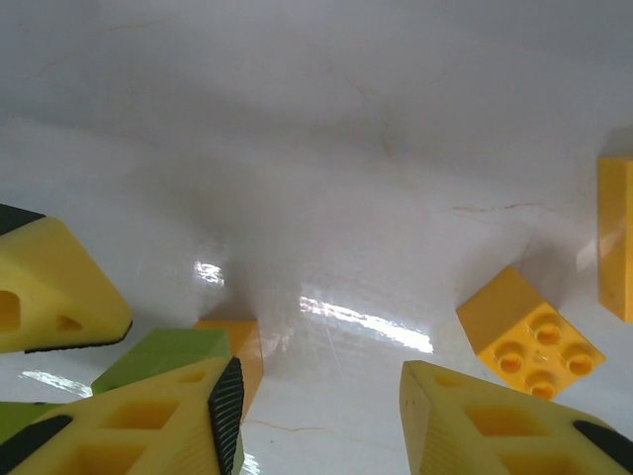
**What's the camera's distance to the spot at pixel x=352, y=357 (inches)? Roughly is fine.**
8 in

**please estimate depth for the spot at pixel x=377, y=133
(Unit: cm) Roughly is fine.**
16 cm

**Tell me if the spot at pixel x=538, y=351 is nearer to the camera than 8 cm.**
No

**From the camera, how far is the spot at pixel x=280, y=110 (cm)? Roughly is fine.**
17 cm

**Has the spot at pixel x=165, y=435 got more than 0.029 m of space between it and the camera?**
Yes

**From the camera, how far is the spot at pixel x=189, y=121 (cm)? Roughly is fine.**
17 cm

